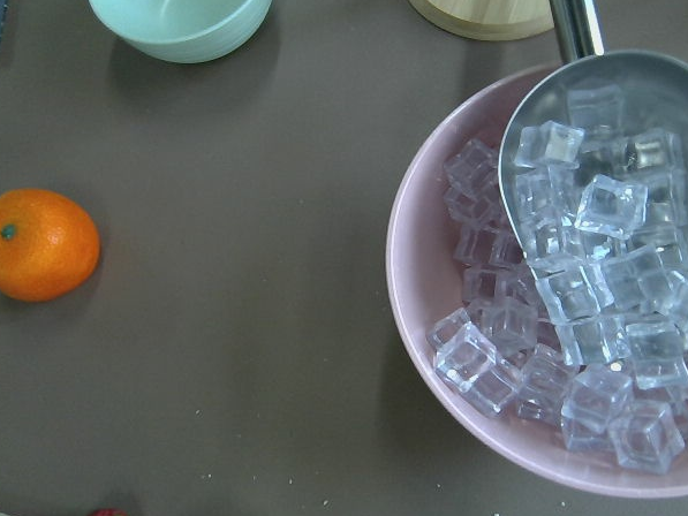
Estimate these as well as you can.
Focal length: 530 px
camera depth of the point at (511, 90)	26.4 cm
lens-to-point at (22, 221) distance	33.4 cm
the point at (324, 54) observed depth	39.7 cm
range to the point at (194, 362)	35.1 cm
the point at (338, 46) depth (from camera)	39.7 cm
depth reading for the point at (511, 252)	29.0 cm
the point at (156, 190) range from camera	38.8 cm
